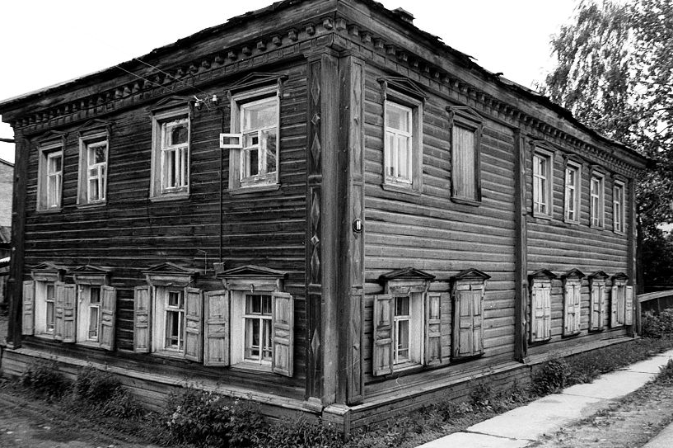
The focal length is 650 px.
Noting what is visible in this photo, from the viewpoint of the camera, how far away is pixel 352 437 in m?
9.99

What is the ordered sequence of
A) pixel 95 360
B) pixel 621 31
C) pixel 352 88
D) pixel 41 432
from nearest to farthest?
pixel 352 88, pixel 41 432, pixel 95 360, pixel 621 31

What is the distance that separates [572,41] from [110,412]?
31707 millimetres

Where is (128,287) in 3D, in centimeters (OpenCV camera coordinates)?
(-449, 136, 1409)

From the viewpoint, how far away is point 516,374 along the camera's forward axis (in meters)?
14.8

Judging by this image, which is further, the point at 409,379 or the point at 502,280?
the point at 502,280

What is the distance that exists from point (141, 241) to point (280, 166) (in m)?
4.36

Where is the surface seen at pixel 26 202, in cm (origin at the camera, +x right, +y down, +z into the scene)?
(-815, -57, 1718)

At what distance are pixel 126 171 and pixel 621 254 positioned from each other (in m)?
16.5

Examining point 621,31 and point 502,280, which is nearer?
point 502,280

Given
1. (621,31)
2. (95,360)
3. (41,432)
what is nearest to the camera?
(41,432)

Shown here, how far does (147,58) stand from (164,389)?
6.60 m

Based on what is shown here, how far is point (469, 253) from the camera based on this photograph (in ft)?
45.1

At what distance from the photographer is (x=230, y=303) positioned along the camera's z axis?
11.8 metres

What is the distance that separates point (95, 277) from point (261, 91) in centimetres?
634

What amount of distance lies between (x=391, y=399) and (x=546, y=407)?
4.05 m

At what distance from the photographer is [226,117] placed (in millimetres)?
12116

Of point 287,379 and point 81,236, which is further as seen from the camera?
point 81,236

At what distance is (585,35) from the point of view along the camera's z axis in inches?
1387

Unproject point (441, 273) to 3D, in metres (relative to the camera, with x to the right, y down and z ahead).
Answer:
(2.05, 0.97, 12.82)

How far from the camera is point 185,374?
12635mm

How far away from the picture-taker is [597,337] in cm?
2009

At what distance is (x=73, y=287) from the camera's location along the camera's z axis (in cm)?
1531
